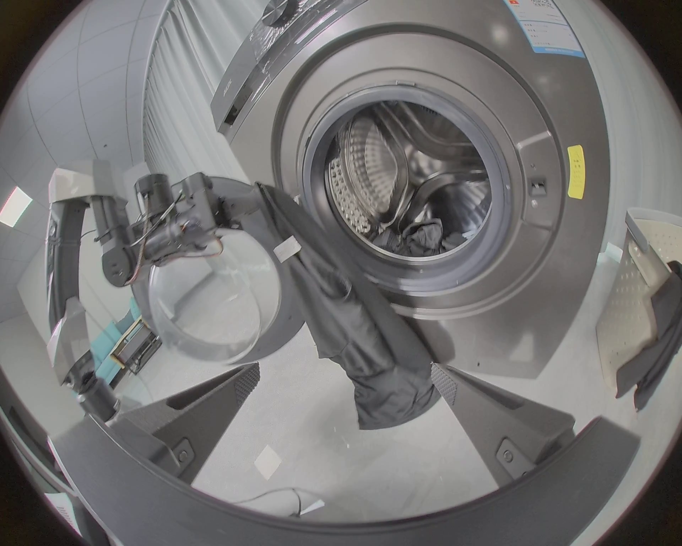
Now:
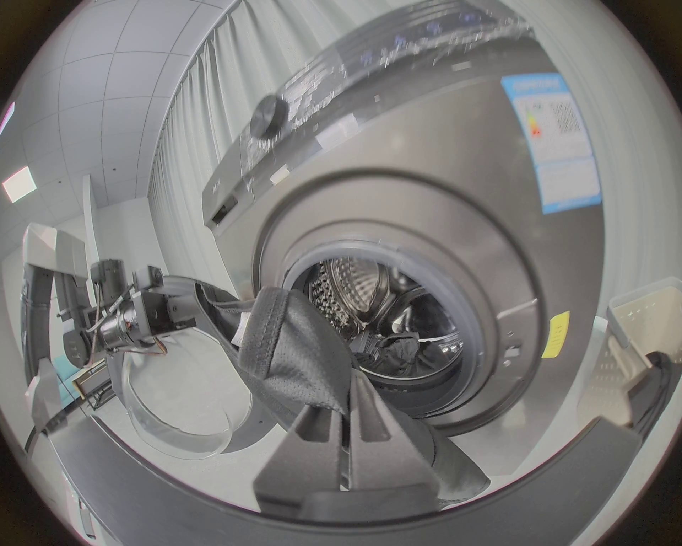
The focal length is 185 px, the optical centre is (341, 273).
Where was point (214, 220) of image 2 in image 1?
[227, 122]
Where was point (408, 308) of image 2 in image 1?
[428, 204]
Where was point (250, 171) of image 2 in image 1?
[266, 54]
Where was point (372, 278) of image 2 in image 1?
[386, 176]
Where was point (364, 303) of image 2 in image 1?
[382, 199]
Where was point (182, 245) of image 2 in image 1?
hidden
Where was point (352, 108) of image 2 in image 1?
out of view
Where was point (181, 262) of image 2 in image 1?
hidden
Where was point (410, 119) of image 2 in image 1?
out of view
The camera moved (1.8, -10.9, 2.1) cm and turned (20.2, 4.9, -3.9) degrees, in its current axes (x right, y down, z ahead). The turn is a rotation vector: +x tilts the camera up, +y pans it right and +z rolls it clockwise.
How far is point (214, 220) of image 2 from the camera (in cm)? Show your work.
In image 1: (227, 122)
Lens distortion: too large to triangulate
Estimated depth: about 32.6 cm
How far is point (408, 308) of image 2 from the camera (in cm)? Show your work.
In image 1: (428, 204)
Lens distortion: too large to triangulate
Estimated depth: about 53.2 cm
